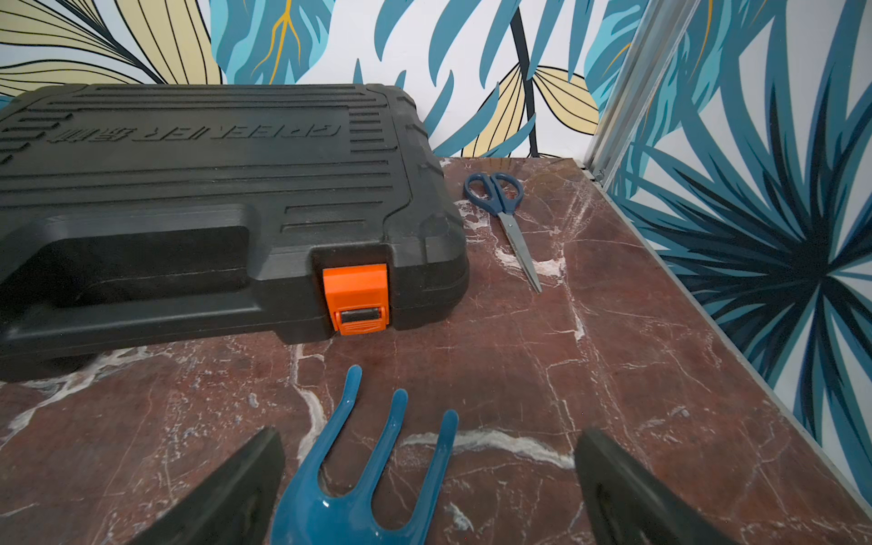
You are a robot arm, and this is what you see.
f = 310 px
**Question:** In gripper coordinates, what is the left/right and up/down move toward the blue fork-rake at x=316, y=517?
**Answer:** The gripper should go 5.5 centimeters left and 8.0 centimeters down.

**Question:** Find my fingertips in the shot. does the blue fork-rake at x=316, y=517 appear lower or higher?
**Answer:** The blue fork-rake at x=316, y=517 is lower in the shot.

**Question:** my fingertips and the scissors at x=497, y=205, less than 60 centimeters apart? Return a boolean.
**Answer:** True

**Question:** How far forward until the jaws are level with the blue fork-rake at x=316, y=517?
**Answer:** About 2.0 centimeters, forward only.

